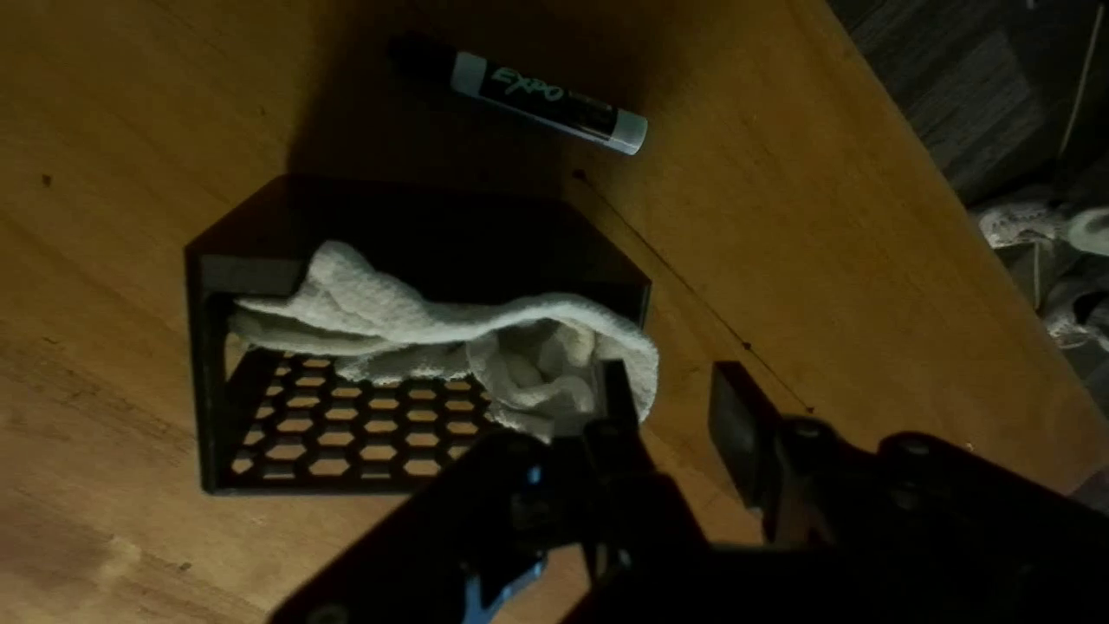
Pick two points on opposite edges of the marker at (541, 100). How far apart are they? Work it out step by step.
Actual size ≈ 12.1 cm
Endpoints: (389, 44), (643, 138)
Apparent size = √((643 - 389)² + (138 - 44)²) = 271 px
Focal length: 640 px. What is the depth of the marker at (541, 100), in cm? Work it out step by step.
Distance from the camera = focal length × actual size / apparent size = 640 × 12.1 / 271 = 28.6 cm
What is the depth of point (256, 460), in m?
0.209
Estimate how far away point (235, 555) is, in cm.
35.9
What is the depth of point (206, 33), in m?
0.267
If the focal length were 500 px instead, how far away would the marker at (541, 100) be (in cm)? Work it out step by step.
Distance from the camera = focal length × actual size / apparent size = 500 × 12.1 / 271 = 22.3 cm
